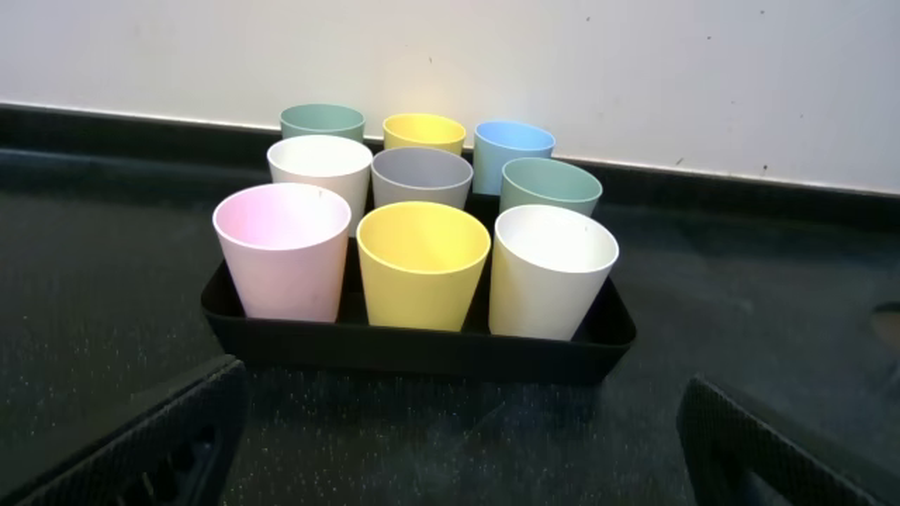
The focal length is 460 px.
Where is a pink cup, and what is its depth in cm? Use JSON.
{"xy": [279, 222], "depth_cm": 28.4}
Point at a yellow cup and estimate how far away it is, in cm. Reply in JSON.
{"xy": [423, 241], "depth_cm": 28.7}
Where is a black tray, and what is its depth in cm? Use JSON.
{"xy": [345, 345], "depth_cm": 26.2}
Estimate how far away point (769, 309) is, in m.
0.385
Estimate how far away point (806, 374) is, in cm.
32.3
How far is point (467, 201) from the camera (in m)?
0.384
